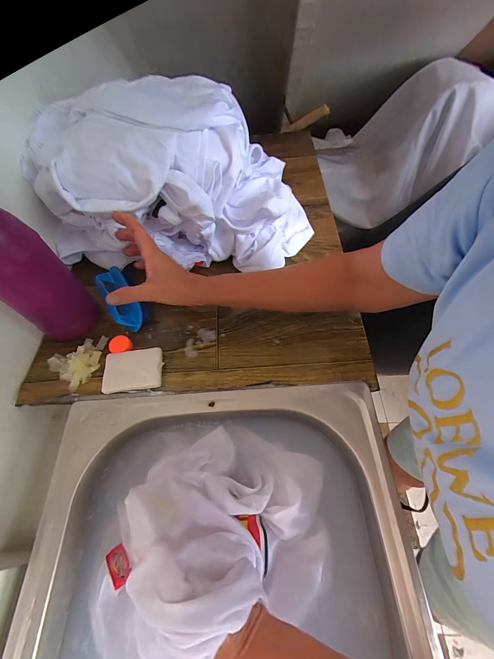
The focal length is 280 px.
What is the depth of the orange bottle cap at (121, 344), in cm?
43.0
